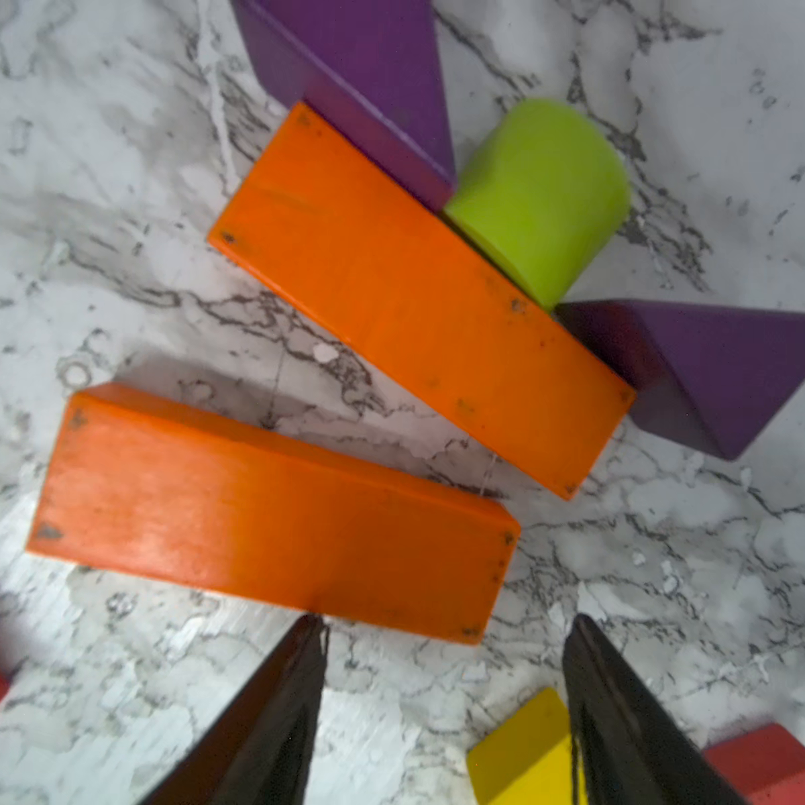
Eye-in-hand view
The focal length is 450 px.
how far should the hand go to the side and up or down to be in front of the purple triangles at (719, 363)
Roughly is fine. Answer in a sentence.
Pointing the fingers straight at the purple triangles at (719, 363) calls for a shift of 5 centimetres to the right and 5 centimetres up.
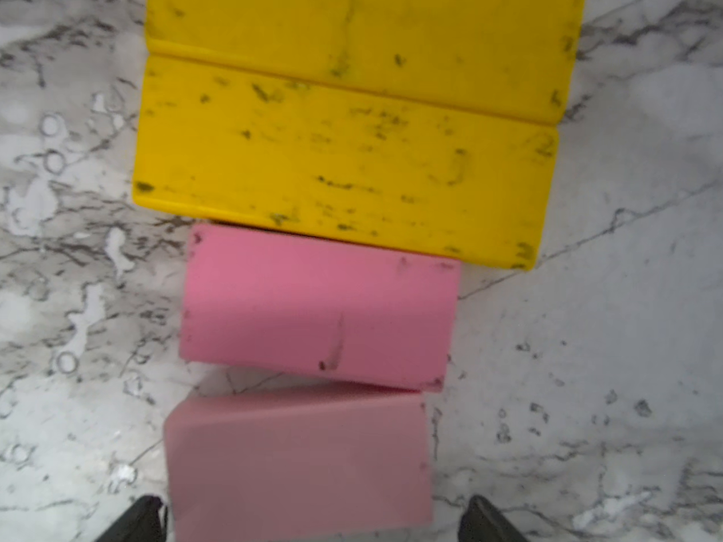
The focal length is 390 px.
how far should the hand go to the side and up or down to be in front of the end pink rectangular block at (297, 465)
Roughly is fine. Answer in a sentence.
Pointing the fingers straight at the end pink rectangular block at (297, 465) calls for a shift of 0 centimetres to the left and 2 centimetres up.
